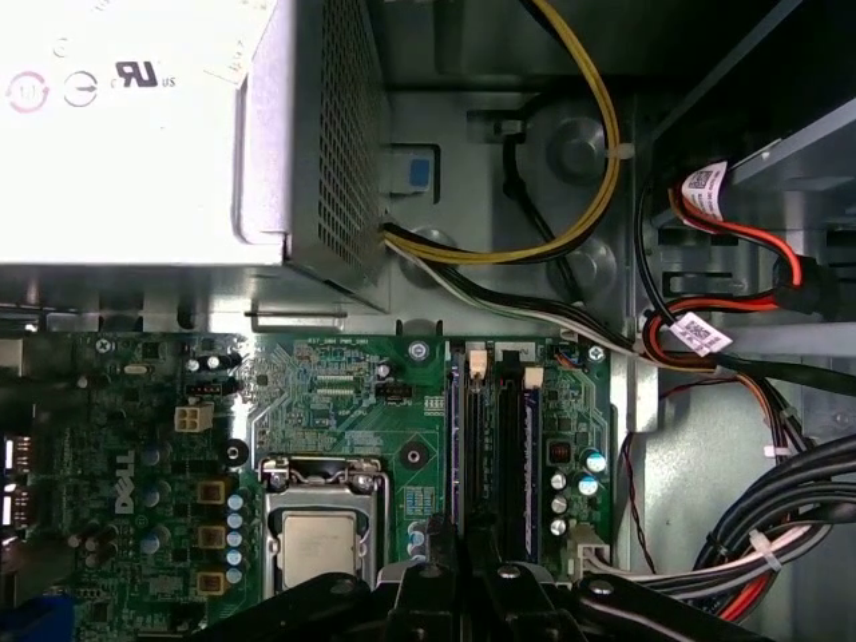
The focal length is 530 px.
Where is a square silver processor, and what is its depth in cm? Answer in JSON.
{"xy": [318, 541], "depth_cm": 21.2}
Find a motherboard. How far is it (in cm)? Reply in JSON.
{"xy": [201, 474], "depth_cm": 21.9}
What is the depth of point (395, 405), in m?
0.217
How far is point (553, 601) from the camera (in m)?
0.095
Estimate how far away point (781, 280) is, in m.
0.147
